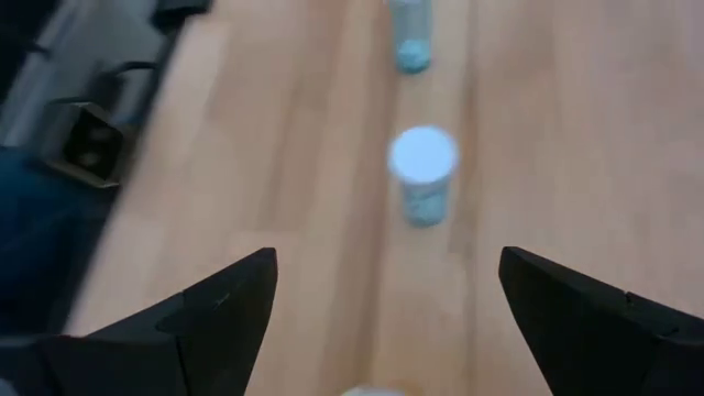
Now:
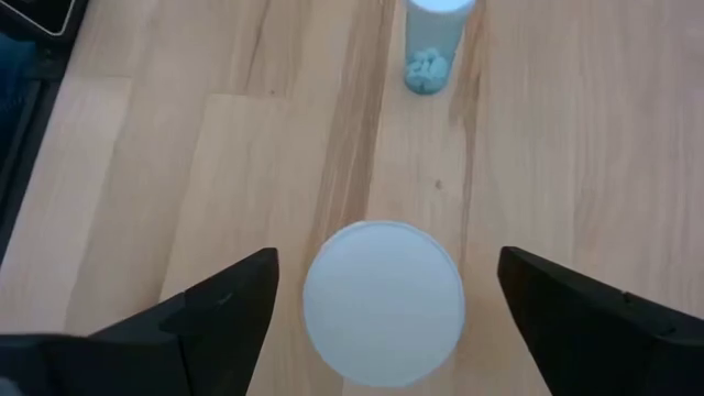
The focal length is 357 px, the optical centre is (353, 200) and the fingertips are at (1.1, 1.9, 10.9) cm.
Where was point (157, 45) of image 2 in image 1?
[190, 188]
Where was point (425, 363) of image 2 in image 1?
out of view
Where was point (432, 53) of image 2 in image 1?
[428, 191]
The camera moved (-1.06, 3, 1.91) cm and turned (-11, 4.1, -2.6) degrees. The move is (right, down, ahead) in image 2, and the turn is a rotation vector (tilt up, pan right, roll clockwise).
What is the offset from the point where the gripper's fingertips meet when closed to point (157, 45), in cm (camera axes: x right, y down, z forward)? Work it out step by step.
In image 1: (190, 188)
Lens distortion: small
Corrected for the turn = (190, 188) rotated by (11, -4.1, 2.6) degrees = (155, 108)
Shift in y = 108 - 45 = 63 px
Pixels from centre = 108 - 200 = -92 px
Depth = (focal length * move down - pixels from centre * move ahead) / shift = (357 * 3 - (-92) * 1.91) / 63 = (1071 - (-175.72)) / 63 = 1246.72 / 63 = 19.8 cm
Right of the camera ~ -11.0 cm
Down from the camera ~ -8.7 cm
From the fingertips = (right, down, depth) - fingertips = (-11.0, -8.7, 19.8) - (1.1, 1.9, 10.9) = (-12.1, -10.6, 8.9) cm
If I closed now, would that point be between the fingertips? no
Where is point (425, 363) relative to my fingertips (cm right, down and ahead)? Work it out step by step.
In image 1: out of view, so can't triangulate
Depth by eye ~ 9.3 cm
Right of the camera = (x - centre x) * depth / focal length = (425 - 353) * 9.3 / 357 = 1.9 cm
Down from the camera = (y - centre y) * depth / focal length = (363 - 200) * 9.3 / 357 = 4.2 cm
From the fingertips = (right, down, depth) - fingertips = (1.9, 4.2, 9.3) - (1.1, 1.9, 10.9) = (0.8, 2.3, -1.6) cm
If I closed now, would that point be between the fingertips? maybe
